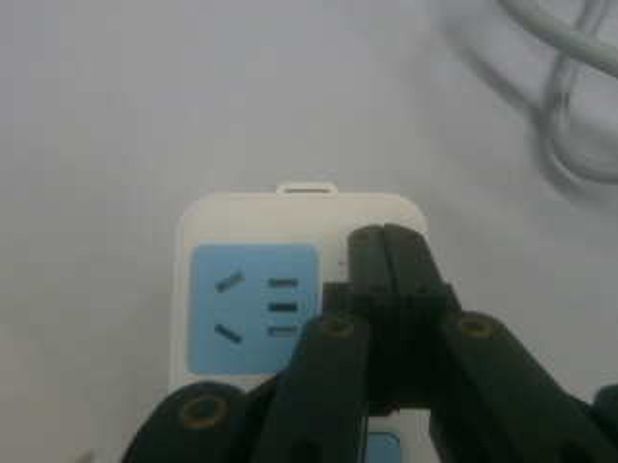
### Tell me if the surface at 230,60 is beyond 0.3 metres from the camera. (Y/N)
N

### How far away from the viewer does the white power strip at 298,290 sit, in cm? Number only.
11.5

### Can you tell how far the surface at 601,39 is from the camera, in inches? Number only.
6.1

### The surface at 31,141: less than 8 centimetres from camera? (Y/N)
N

